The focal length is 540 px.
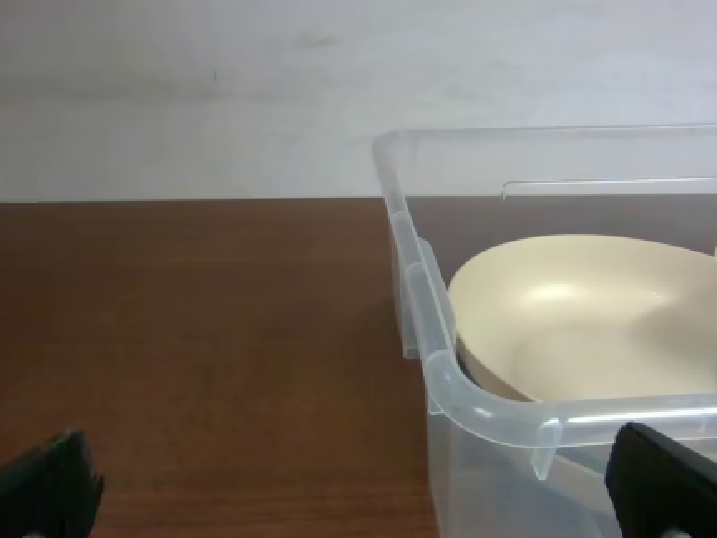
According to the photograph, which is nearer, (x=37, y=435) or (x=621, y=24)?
(x=37, y=435)

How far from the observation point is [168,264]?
497 millimetres

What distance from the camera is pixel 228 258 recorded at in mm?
504

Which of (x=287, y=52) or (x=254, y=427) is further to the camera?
(x=287, y=52)

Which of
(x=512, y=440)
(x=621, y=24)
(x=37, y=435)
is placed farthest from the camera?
(x=621, y=24)

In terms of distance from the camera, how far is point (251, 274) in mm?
480

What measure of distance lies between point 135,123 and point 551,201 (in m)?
0.44

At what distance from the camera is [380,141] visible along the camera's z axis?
361 millimetres

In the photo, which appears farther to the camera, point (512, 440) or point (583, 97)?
point (583, 97)

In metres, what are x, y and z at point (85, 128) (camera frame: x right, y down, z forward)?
(-0.300, -0.154, 0.589)

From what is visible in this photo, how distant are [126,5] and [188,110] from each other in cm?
11.3

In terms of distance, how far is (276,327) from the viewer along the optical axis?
0.41 m

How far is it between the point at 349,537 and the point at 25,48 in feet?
1.87

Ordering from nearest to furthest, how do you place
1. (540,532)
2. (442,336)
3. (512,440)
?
(512,440), (442,336), (540,532)

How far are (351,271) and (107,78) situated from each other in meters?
0.34

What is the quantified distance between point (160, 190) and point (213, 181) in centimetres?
6.4

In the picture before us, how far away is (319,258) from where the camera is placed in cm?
50.2

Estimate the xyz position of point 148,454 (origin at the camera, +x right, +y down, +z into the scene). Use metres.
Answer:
(-0.121, 0.106, 0.309)

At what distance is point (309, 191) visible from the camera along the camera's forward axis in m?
0.62

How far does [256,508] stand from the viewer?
278mm

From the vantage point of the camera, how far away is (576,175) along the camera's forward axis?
396 millimetres

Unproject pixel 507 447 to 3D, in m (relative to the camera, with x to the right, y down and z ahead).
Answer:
(0.044, 0.053, 0.159)

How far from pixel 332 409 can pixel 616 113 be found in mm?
458
